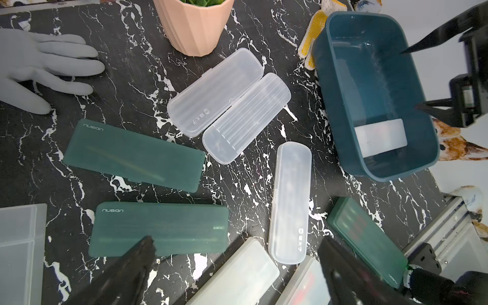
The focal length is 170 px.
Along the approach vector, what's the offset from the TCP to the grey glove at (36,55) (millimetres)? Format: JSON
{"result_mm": 225}
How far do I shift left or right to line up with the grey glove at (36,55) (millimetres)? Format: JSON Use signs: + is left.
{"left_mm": 303}
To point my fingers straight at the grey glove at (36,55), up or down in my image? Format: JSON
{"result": "up"}
